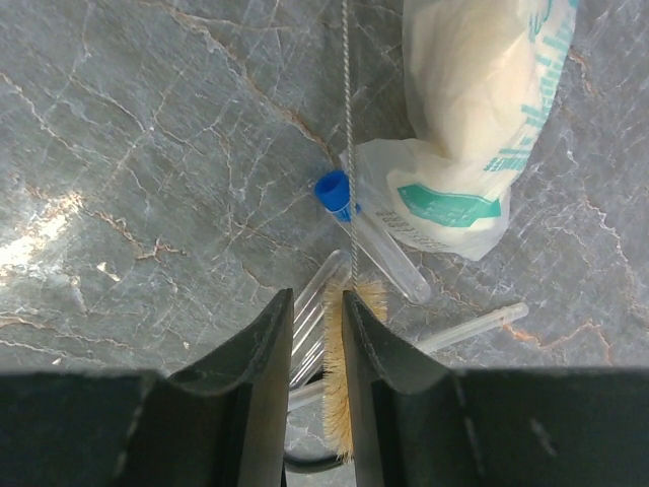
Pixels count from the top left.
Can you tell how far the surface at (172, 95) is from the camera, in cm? 11.8 cm
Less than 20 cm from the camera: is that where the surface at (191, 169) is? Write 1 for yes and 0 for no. 1
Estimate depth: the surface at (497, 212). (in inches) 6.4 in
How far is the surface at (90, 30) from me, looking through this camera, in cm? 10.4 cm
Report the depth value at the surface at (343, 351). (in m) 0.159 m
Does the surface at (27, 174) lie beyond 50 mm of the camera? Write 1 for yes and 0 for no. 1
